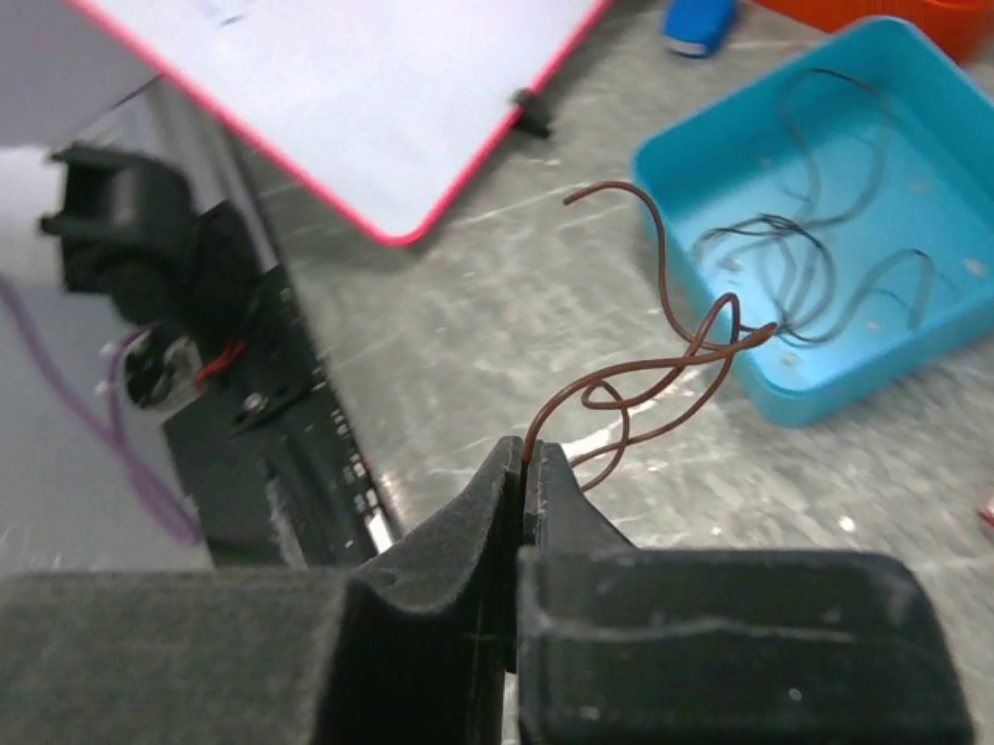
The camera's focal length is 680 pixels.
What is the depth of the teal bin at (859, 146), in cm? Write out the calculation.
Physical span ≈ 19.2 cm
Opposite edges: (787, 64), (947, 350)
Span in the image = √((947 − 787)² + (350 − 64)²) = 328 px
Distance from the camera = focal length × physical span / span in the image = 680 × 19.2 / 328 = 39.8 cm
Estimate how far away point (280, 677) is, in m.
0.031
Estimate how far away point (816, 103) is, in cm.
43.0
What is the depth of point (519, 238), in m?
0.472
